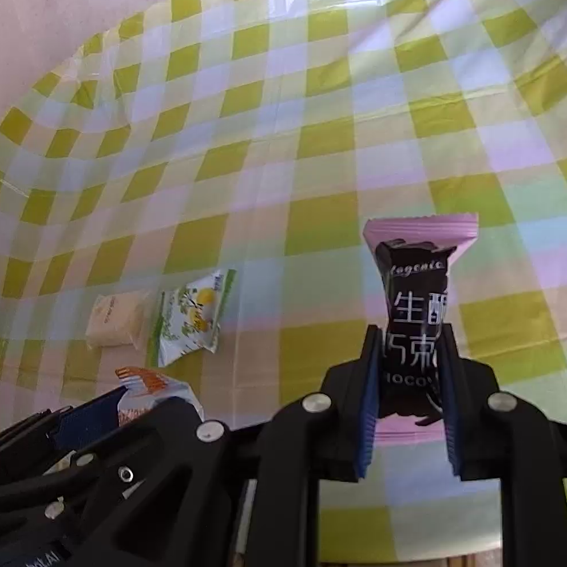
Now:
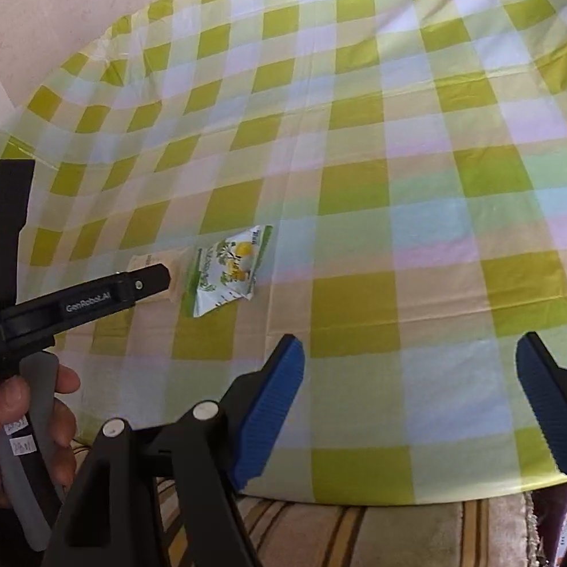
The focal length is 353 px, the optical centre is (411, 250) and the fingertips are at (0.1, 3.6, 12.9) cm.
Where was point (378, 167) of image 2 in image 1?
[348, 201]
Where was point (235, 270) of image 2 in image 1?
[197, 319]
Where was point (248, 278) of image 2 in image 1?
[211, 328]
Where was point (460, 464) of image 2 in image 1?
[444, 522]
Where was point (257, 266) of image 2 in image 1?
[220, 315]
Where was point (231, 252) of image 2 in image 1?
[192, 300]
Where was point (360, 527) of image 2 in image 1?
out of view
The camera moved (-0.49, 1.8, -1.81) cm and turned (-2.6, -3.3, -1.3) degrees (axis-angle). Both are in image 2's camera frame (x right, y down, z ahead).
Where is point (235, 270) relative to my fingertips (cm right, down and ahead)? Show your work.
In image 1: (197, 319)
Lens distortion: too large to triangulate
Depth ~ 21.0 cm
Right of the camera ~ -11.4 cm
Down from the camera ~ 1.3 cm
Offset = (right, down, depth) - fingertips = (-11.4, 1.3, 21.0) - (0.1, 3.6, 12.9) = (-11.5, -2.3, 8.1) cm
Between the fingers? no
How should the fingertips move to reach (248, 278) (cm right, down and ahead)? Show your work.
In image 1: (211, 328)
Lens distortion: too large to triangulate
Depth ~ 21.5 cm
Right of the camera ~ -10.7 cm
Down from the camera ~ 1.9 cm
Offset = (right, down, depth) - fingertips = (-10.7, 1.9, 21.5) - (0.1, 3.6, 12.9) = (-10.8, -1.7, 8.6) cm
Between the fingers? no
